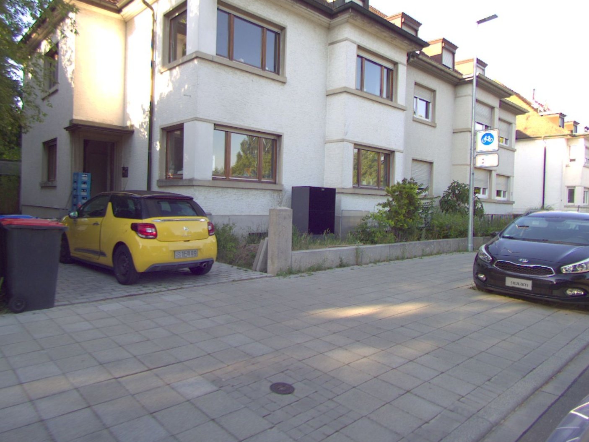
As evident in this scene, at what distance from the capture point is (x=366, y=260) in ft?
32.5

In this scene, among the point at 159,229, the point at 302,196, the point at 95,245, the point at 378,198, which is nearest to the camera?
the point at 159,229

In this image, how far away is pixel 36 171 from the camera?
567 inches

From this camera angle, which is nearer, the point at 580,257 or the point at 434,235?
the point at 580,257

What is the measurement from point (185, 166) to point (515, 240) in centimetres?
714

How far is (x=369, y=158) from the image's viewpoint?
17.8 metres

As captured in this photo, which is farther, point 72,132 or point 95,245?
point 72,132

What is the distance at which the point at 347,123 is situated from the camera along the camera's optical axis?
12.9m

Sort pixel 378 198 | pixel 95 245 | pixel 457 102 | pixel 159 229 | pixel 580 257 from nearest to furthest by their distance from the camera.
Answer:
pixel 159 229 → pixel 580 257 → pixel 95 245 → pixel 378 198 → pixel 457 102

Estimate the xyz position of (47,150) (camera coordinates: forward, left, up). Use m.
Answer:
(14.05, 8.90, 2.44)

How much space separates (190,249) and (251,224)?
467cm

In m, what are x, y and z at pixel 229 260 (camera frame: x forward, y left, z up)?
(9.05, 1.43, -0.84)

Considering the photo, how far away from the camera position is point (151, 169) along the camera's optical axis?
11.3 metres

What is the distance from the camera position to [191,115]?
32.4 ft

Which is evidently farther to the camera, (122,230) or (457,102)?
(457,102)

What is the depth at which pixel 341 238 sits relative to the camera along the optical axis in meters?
10.6

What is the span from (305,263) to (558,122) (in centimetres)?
3330

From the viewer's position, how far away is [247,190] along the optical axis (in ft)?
36.4

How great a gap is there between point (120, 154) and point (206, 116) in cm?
439

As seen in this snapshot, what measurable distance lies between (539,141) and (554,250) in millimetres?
32470

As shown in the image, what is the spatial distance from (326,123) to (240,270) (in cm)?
698

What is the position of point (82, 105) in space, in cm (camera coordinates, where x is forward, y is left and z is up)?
(1170, 632, 331)

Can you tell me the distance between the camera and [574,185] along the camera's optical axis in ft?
113
